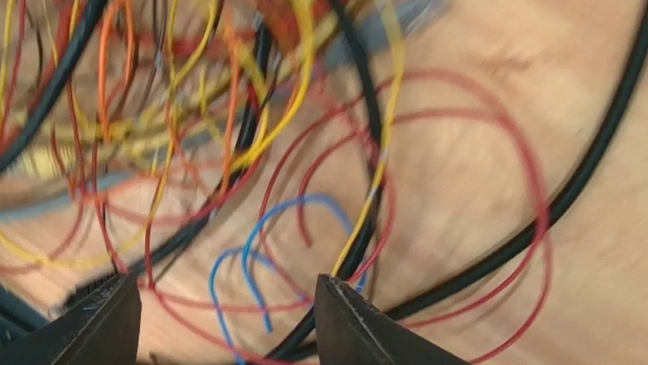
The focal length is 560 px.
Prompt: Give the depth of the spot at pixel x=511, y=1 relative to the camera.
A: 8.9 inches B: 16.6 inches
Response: A

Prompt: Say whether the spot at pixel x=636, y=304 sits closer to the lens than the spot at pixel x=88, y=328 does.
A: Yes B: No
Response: B

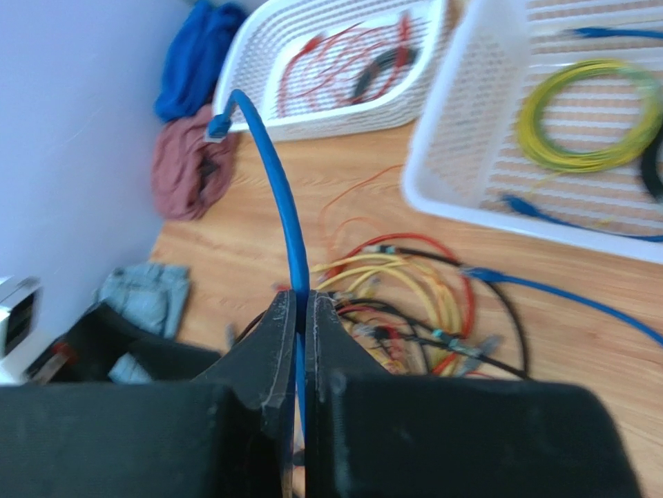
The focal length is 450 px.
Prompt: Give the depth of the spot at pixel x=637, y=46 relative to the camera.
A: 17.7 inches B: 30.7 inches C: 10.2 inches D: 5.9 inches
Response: A

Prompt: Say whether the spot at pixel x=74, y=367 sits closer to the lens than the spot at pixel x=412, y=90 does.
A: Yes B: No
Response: A

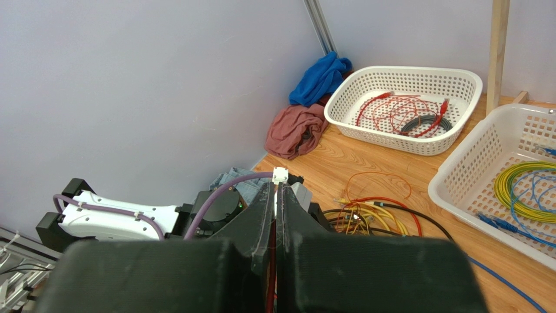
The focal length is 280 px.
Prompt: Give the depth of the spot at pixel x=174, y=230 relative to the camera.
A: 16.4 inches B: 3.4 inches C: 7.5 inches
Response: A

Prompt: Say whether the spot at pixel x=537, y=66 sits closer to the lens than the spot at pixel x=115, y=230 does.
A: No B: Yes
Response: A

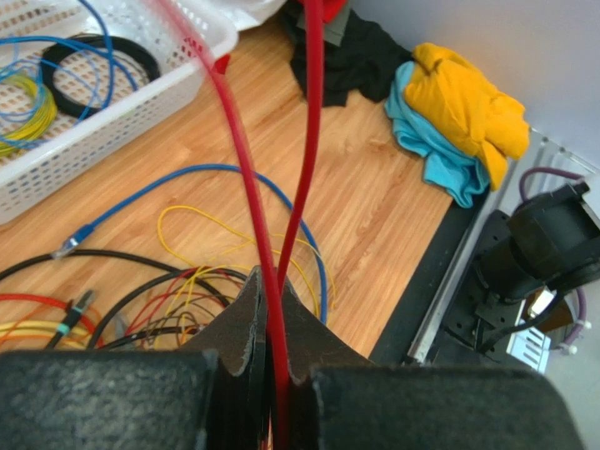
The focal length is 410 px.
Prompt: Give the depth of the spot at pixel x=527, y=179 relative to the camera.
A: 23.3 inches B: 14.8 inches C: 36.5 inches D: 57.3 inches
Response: A

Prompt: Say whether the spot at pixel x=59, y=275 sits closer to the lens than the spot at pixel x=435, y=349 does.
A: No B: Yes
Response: B

